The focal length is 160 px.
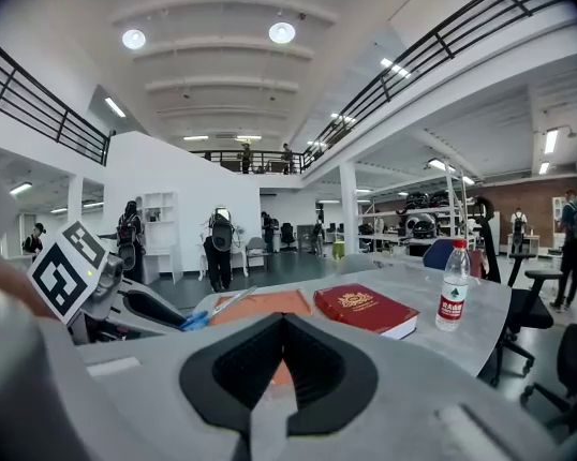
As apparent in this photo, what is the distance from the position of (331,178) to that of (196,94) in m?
5.21

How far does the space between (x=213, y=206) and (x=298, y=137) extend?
3949mm

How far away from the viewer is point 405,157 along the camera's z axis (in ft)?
10.33

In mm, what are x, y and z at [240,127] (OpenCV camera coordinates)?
(-1793, -3927, 5441)

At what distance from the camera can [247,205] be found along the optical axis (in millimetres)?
3603

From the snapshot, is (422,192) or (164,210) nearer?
(422,192)

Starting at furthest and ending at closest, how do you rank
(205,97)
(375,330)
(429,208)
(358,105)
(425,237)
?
(205,97) → (358,105) → (425,237) → (429,208) → (375,330)

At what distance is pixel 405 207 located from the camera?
2145mm

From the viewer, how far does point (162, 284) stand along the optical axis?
2613mm

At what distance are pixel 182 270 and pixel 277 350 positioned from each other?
392.8cm

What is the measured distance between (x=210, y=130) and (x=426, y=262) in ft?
23.42

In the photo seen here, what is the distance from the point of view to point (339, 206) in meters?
5.68

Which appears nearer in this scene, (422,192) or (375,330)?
(375,330)

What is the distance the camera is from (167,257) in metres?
3.05

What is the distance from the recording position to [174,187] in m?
3.11

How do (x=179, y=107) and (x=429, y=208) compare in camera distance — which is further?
(x=179, y=107)

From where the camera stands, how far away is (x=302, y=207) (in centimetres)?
563.3

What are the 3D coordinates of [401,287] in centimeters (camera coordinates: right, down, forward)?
(46.7, 23.4, 56.8)

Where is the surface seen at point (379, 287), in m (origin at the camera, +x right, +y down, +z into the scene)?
(0.378, 0.237, 0.601)

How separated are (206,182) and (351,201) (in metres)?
3.19

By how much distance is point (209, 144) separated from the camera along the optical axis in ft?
17.63

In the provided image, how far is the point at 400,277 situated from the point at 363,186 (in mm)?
4741

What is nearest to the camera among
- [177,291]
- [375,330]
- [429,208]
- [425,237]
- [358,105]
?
[375,330]
